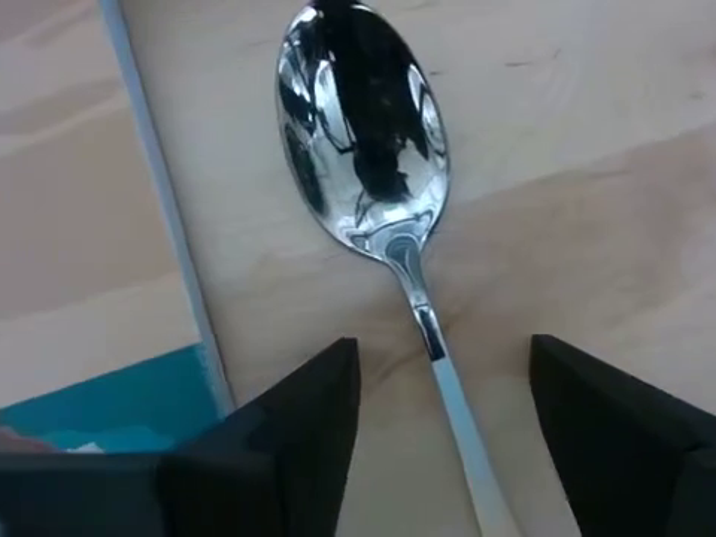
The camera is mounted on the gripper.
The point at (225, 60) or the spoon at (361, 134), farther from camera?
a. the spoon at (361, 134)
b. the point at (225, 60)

b.

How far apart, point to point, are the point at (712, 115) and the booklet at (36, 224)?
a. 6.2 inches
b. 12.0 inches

a.

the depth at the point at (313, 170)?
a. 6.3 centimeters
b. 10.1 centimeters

b.

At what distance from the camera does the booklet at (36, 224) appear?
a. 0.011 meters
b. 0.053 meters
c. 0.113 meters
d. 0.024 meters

c.

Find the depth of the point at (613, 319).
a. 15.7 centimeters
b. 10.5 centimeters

b.

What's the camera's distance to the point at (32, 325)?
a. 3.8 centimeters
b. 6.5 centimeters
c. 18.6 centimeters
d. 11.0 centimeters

d.

